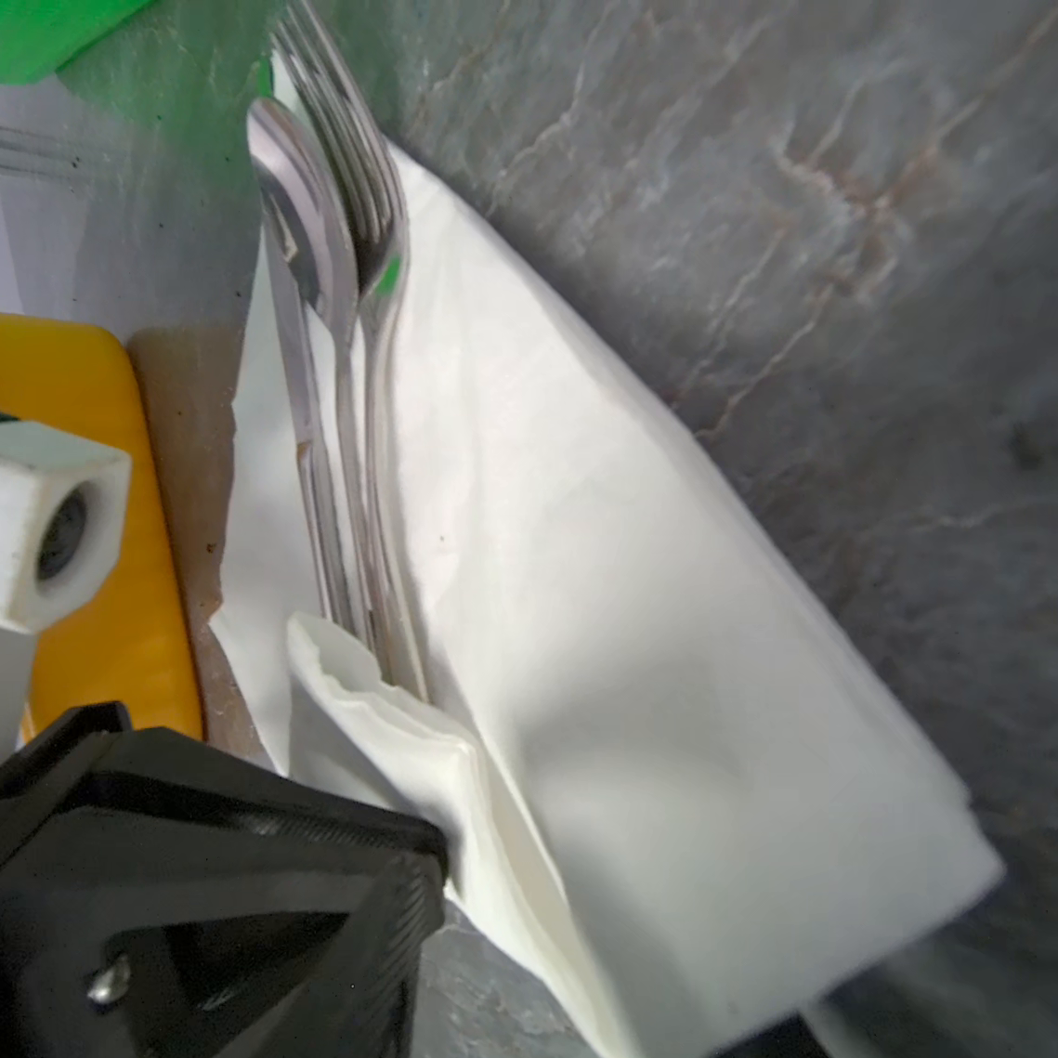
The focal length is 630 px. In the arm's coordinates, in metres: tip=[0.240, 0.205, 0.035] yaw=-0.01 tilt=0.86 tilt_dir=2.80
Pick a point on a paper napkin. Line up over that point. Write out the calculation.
Paper napkin: pixel (604, 579)
Going straight down, the gripper lands at: (608, 839)
Offset right in the image ≈ -0.003 m
Offset up in the image ≈ 0.042 m
Image right, in the arm's axes = (cos(yaw), sin(yaw)) = (cos(-0.01), sin(-0.01)) = (1.000, -0.010)
Image up, in the arm's axes = (-sin(yaw), cos(yaw)) = (0.010, 1.000)
Move = offset right × image right + offset up × image up = -0.003 × (1.000, -0.010) + 0.042 × (0.010, 1.000) = (-0.003, 0.042) m
Target = tip + move = (0.240, 0.205) + (-0.003, 0.042) = (0.237, 0.247) m
Length of the move = √((-0.003)² + 0.042²) = 0.042 m
Lined up to begin with (within 0.02 m)? 0.042 ≥ 0.02, so no
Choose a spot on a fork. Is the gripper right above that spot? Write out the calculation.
Fork: pixel (358, 193)
Going straight down, the gripper lands at: (608, 839)
Offset right in the image ≈ -0.071 m
Offset up in the image ≈ 0.106 m
Image right, in the arm's axes = (cos(yaw), sin(yaw)) = (cos(-0.01), sin(-0.01)) = (1.000, -0.010)
Image up, in the arm's axes = (-sin(yaw), cos(yaw)) = (0.010, 1.000)
Move = offset right × image right + offset up × image up = -0.071 × (1.000, -0.010) + 0.106 × (0.010, 1.000) = (-0.070, 0.107) m
Target = tip + move = (0.240, 0.205) + (-0.070, 0.107) = (0.170, 0.312) m
Length of the move = √((-0.070)² + 0.107²) = 0.128 m
Lined up (within 0.02 m)? 0.128 ≥ 0.02, so no
